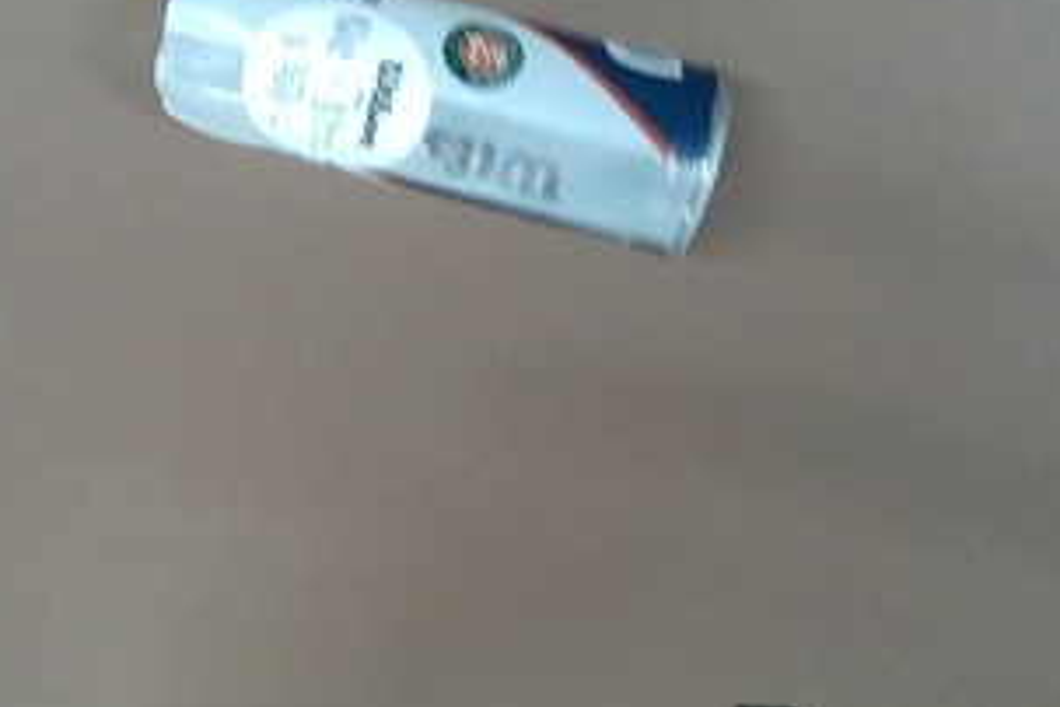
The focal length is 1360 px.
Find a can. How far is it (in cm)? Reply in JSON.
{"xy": [302, 61], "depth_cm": 47.0}
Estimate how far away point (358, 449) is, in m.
0.604
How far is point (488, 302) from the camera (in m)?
0.584
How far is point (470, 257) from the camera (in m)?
0.580
